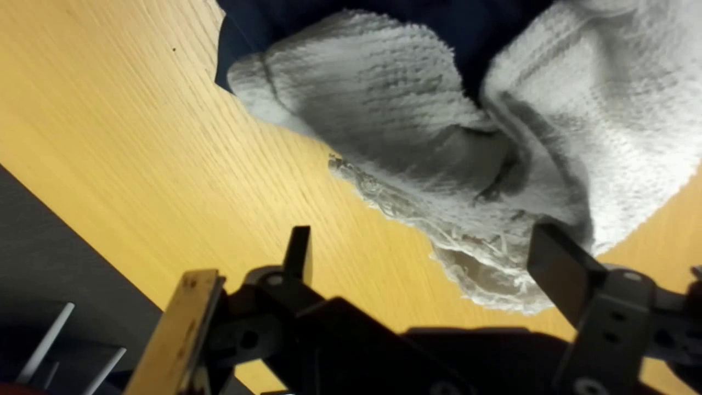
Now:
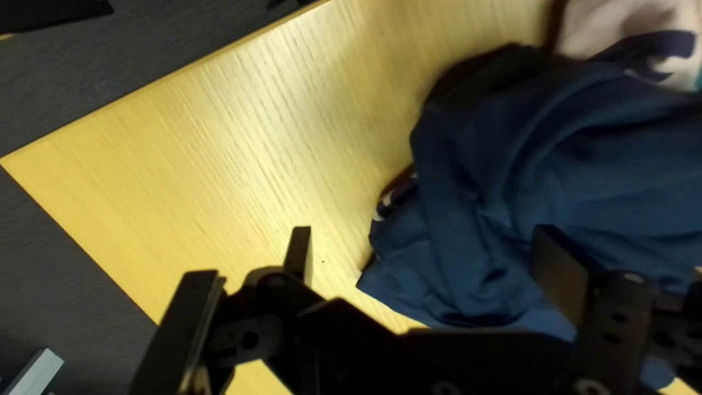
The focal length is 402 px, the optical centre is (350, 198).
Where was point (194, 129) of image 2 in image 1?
out of view
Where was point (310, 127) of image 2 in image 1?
out of view
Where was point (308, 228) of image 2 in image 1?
moved
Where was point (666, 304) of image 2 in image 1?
on the gripper
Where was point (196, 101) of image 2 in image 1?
out of view
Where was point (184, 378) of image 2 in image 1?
on the gripper
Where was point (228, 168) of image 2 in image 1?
out of view
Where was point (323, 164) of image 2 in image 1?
out of view
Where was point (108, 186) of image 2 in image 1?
out of view
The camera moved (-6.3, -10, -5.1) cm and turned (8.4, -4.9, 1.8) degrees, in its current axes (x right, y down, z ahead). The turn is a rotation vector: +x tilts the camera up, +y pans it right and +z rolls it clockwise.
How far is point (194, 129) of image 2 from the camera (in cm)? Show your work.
Same point in image 1: out of view, so can't triangulate
Depth by eye ~ 26.2 cm
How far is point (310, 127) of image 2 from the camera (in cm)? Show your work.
Same point in image 1: out of view, so can't triangulate
Depth by eye ~ 25.5 cm
